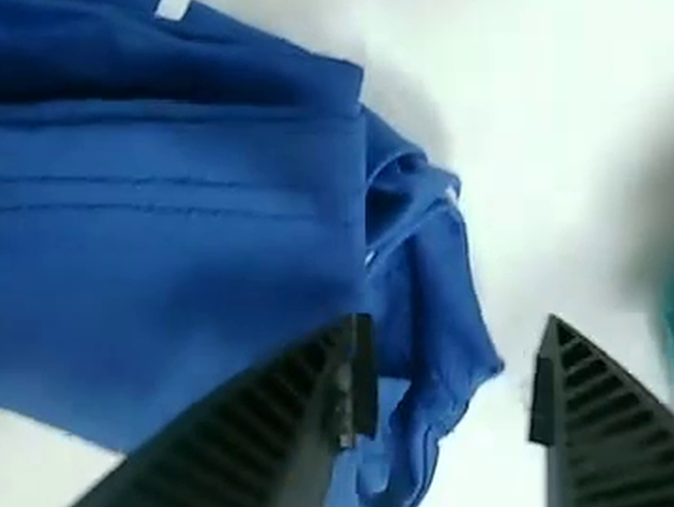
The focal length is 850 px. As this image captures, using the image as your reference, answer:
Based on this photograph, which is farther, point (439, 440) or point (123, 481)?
point (439, 440)

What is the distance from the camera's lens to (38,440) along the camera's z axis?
0.211 m

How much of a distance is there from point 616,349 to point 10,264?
138 mm

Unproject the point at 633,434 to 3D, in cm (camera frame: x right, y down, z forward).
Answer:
(3.6, 2.2, 10.3)

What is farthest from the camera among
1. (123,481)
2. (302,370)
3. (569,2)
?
(569,2)

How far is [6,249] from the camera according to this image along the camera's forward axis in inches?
7.35

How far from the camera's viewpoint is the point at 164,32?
0.173 m

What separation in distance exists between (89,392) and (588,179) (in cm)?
12.0

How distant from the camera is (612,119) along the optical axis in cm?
18.1

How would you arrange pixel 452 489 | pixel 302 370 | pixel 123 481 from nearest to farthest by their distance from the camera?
1. pixel 123 481
2. pixel 302 370
3. pixel 452 489

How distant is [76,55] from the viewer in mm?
174

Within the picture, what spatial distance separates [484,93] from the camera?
0.179 metres

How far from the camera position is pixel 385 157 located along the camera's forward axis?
0.175 meters

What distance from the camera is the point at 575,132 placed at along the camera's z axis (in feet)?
0.597

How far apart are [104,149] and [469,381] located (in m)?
0.093

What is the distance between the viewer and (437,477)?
21.5 cm

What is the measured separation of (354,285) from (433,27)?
0.057 metres

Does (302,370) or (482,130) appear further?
(482,130)

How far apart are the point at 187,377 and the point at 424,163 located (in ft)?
0.231

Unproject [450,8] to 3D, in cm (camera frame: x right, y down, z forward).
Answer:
(2.3, -5.0, 17.3)

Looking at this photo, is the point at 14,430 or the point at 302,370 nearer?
the point at 302,370

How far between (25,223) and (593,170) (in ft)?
0.400

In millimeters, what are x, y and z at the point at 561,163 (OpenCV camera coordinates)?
(49, -20, 185)
